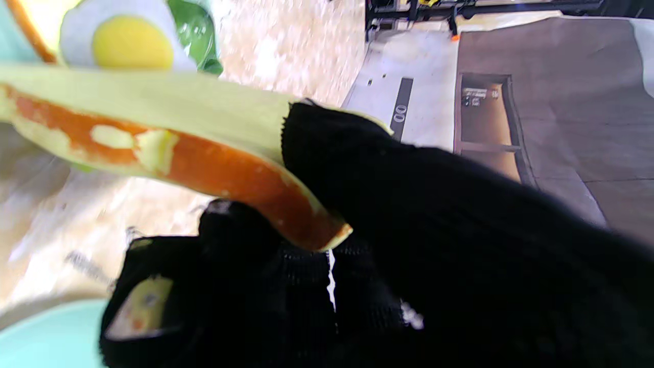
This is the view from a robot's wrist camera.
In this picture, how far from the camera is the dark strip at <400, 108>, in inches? 30.0
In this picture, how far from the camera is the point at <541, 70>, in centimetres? 74.4
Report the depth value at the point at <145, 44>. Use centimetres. 17.7
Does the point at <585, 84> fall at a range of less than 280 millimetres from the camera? no
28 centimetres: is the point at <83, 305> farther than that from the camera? no
